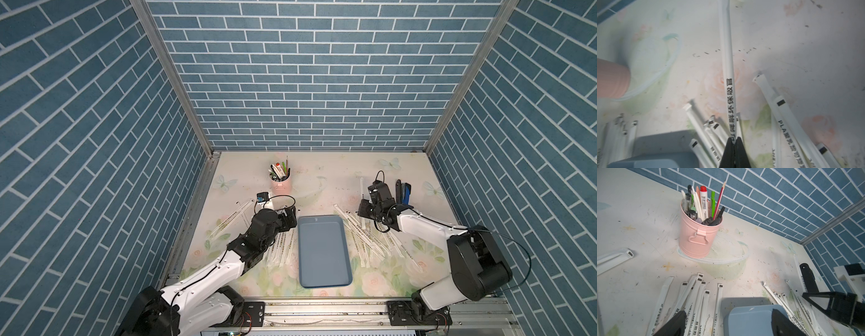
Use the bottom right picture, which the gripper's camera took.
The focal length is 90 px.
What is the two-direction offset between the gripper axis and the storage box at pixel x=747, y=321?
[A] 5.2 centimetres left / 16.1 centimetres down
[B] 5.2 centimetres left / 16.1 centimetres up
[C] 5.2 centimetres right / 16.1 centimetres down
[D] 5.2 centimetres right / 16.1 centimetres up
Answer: [C] 5.2 centimetres right / 16.1 centimetres down
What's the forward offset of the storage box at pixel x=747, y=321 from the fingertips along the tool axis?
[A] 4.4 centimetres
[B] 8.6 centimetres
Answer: [B] 8.6 centimetres
